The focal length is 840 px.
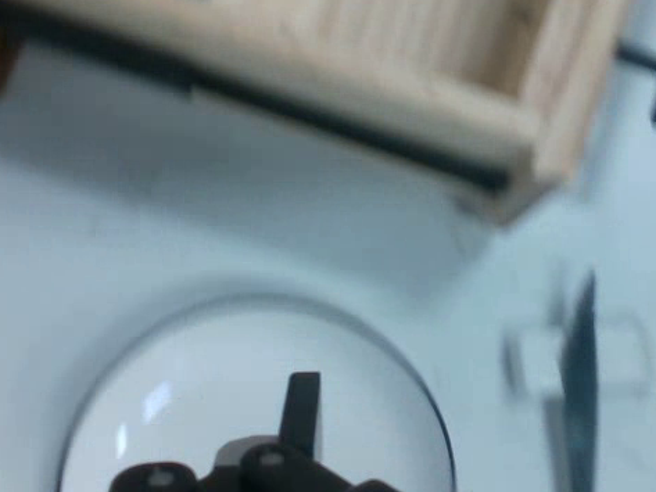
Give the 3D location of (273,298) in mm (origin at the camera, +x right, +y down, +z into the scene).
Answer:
(-27, 27, 427)

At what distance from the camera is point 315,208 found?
439 millimetres

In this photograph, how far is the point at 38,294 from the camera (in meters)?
0.425

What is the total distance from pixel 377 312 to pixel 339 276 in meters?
0.027

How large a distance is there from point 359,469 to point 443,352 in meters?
0.072

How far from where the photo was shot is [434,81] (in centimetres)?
33.1

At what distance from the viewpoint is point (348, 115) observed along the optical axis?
1.154 feet

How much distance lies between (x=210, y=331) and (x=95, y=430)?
6.9 centimetres

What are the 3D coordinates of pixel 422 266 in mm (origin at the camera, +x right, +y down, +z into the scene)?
(49, 11, 435)

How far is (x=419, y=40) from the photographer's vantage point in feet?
1.474

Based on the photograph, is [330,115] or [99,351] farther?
[99,351]

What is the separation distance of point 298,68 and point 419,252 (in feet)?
0.457

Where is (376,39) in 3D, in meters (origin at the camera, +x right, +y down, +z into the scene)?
(0.026, -0.111, 0.449)

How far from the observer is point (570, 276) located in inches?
17.20

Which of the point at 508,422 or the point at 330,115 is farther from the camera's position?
the point at 508,422

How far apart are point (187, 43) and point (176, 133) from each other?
105 millimetres

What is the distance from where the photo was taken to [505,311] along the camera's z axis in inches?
17.00

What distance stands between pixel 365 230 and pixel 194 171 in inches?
3.70

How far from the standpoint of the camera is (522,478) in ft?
1.366

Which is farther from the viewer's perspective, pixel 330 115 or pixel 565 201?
pixel 565 201

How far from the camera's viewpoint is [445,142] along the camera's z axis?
343mm
